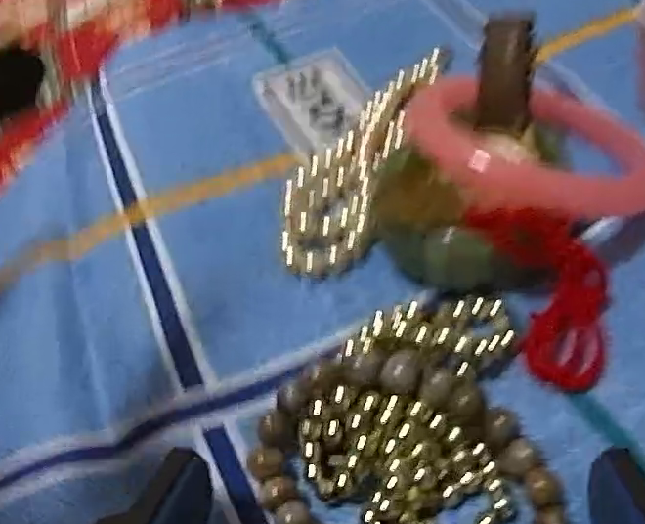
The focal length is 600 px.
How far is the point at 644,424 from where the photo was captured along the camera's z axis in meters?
0.111

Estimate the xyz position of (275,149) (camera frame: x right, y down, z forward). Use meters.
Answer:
(-0.017, -0.038, 0.202)

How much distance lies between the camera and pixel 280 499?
11.6 cm

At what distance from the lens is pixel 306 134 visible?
206mm

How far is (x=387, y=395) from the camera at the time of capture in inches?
4.86

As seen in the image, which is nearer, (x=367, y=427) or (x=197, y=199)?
(x=367, y=427)

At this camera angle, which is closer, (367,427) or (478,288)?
(367,427)

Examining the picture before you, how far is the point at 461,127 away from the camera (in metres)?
0.156

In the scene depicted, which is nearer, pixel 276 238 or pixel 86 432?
pixel 86 432

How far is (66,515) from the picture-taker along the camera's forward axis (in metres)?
0.123

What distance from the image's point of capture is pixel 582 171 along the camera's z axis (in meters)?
0.170

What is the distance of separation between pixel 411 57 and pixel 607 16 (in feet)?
0.286

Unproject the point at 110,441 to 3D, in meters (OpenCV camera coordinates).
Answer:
(-0.053, 0.043, 0.136)

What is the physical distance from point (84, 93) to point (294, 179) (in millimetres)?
128

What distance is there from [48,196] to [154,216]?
5.7cm

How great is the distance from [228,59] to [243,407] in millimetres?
155

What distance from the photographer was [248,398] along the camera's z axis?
0.454 feet

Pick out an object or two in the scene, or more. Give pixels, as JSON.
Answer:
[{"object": "pearl necklace", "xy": [353, 182]}, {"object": "shiny bead chain", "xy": [411, 456]}]
